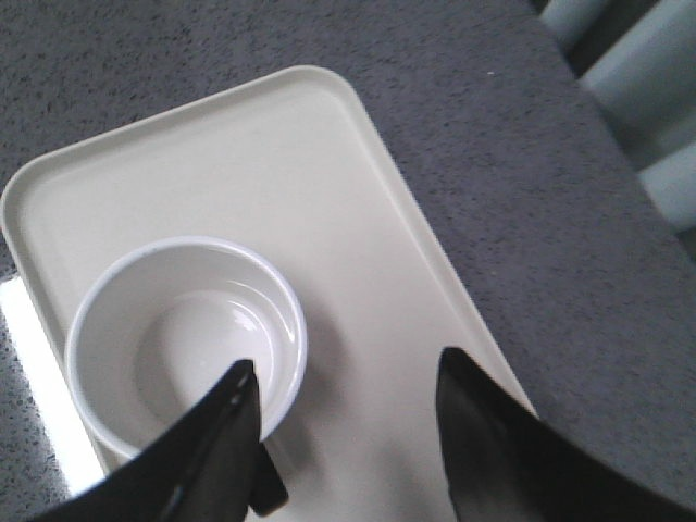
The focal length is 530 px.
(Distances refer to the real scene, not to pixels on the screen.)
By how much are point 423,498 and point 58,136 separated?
0.294 m

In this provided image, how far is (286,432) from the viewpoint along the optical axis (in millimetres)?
293

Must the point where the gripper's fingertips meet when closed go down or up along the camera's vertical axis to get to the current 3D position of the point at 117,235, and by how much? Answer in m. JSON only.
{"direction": "up", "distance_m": 0.039}

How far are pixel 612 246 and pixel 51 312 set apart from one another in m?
0.348

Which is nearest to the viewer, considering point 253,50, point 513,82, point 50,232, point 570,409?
point 50,232

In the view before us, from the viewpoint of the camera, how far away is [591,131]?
0.387 metres

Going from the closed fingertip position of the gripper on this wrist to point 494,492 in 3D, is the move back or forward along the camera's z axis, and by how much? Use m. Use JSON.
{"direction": "back", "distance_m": 0.039}

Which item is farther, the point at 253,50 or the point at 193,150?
the point at 253,50

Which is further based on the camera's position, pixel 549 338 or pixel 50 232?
pixel 549 338

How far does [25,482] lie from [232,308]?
5.13 inches

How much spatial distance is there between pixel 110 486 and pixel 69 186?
11.04 inches

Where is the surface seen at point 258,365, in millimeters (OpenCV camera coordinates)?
(-17, 23, 107)

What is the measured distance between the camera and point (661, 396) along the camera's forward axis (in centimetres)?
34.1

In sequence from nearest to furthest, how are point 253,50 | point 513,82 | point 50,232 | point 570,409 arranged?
point 50,232
point 570,409
point 253,50
point 513,82

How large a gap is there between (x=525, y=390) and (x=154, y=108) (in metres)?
0.285

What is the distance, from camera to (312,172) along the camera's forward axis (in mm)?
338

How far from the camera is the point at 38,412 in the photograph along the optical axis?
27.6 cm

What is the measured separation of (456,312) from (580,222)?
114 mm

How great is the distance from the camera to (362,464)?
29.5 centimetres

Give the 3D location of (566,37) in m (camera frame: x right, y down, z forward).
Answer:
(0.163, -0.156, 0.399)

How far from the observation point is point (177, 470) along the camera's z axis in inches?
2.86

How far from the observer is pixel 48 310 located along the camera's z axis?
0.289 m

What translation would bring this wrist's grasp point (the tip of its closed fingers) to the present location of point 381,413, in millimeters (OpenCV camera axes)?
(18, 62, 188)

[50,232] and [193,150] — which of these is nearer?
[50,232]

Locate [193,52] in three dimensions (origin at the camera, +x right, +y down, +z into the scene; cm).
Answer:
(-9.8, -12.7, 34.9)

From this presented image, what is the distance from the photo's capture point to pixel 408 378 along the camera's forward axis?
1.026ft

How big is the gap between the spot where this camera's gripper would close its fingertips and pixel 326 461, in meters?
0.195
